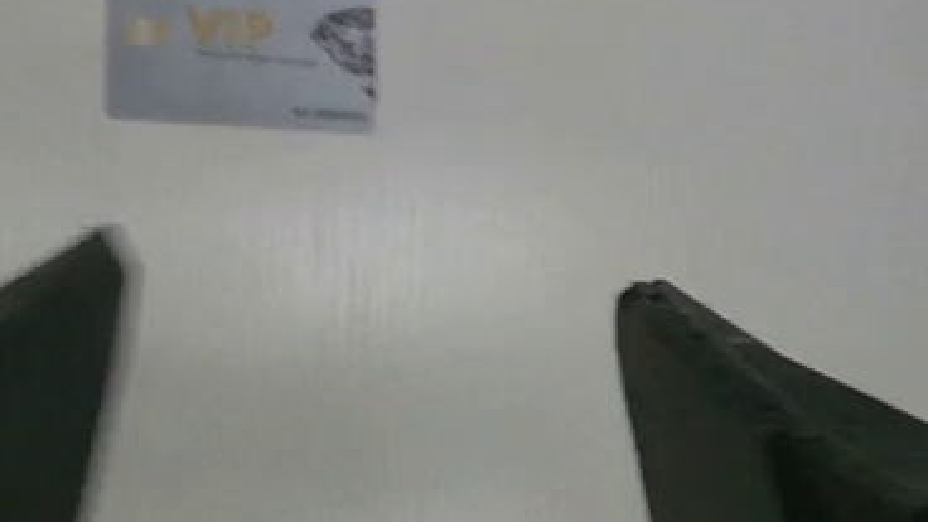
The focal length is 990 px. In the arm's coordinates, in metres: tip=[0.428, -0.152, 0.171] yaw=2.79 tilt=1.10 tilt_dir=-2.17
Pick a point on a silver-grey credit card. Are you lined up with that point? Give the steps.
Silver-grey credit card: pixel (215, 39)
Where the gripper would land if lowered vertically: (154, 324)
Offset right in the picture ≈ 0.015 m
Offset up in the picture ≈ 0.087 m
Picture right, in the arm's axes = (cos(yaw), sin(yaw)) = (cos(2.79), sin(2.79)) = (-0.939, 0.344)
Picture up, in the arm's axes = (-sin(yaw), cos(yaw)) = (-0.344, -0.939)
Move = offset right * picture right + offset up * picture up = 0.015 * (-0.939, 0.344) + 0.087 * (-0.344, -0.939) = (-0.044, -0.077) m
Target = tip + move = (0.428, -0.152) + (-0.044, -0.077) = (0.384, -0.229) m
Length of the move = sqrt((-0.044)^2 + (-0.077)^2) = 0.089 m
Lined up (within 0.02 m)? 0.089 >= 0.02, so no
